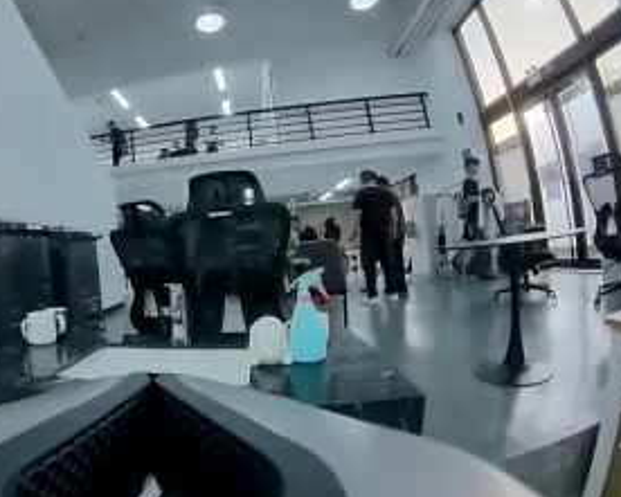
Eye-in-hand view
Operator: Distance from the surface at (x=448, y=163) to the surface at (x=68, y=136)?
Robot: ~6.32 m.
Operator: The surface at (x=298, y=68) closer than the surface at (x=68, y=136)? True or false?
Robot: False.
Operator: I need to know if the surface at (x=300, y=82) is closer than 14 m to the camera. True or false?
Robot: True.
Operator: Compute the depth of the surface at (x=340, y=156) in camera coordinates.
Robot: ~6.30 m.
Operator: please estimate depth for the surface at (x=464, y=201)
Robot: ~5.92 m.
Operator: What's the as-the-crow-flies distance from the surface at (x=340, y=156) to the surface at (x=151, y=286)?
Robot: ~5.15 m.
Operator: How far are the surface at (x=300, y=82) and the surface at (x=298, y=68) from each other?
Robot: ~0.30 m.
